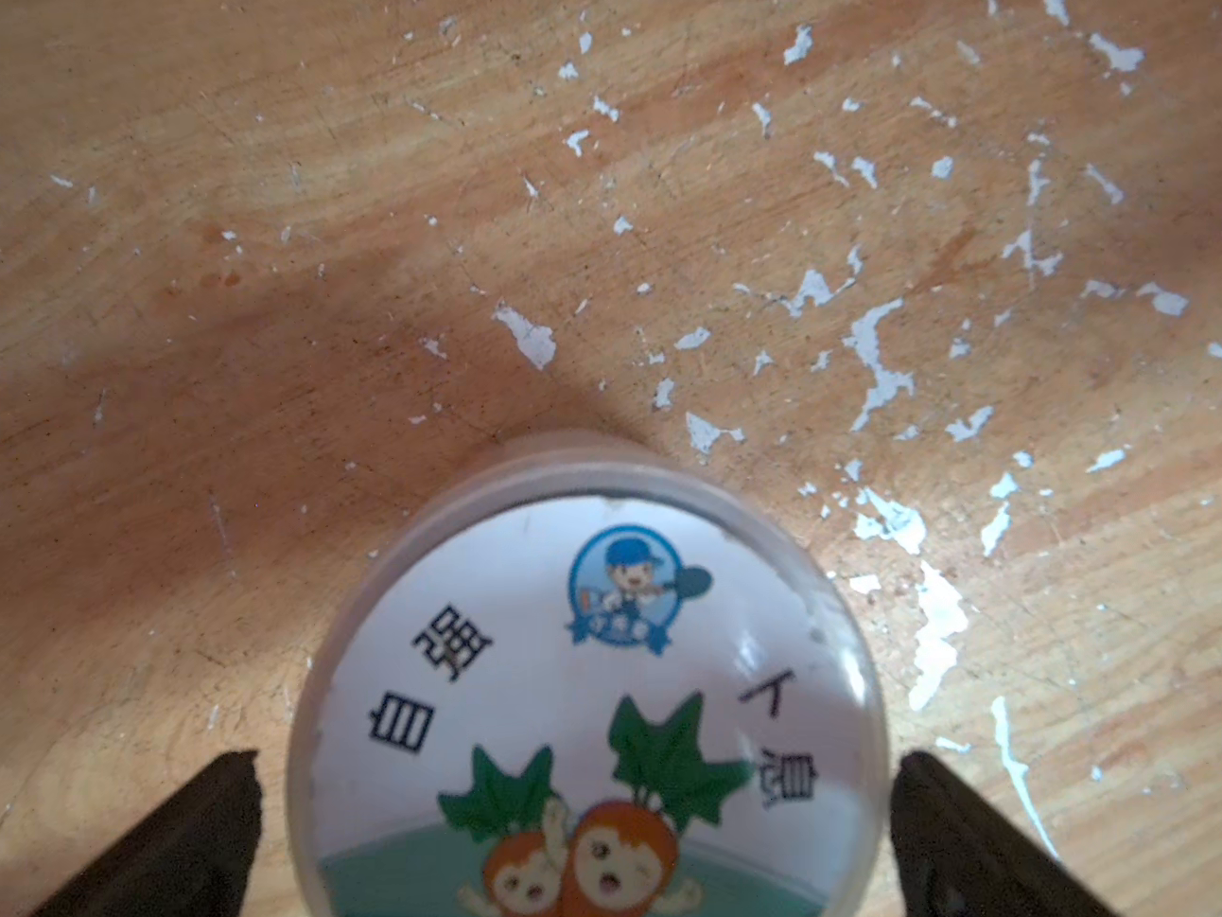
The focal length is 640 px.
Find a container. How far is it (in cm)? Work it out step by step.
Pixel: (591, 772)
Edge pixels: (298, 719), (884, 719)
Size in the image = 884 − 298 = 586 px
Actual size ≈ 8.1 cm
Depth = focal length × actual size ÷ size in the image = 640 × 8.1 ÷ 586 = 8.8 cm
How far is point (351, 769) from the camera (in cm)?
8.5
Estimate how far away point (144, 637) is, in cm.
16.5
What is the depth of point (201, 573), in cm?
16.5
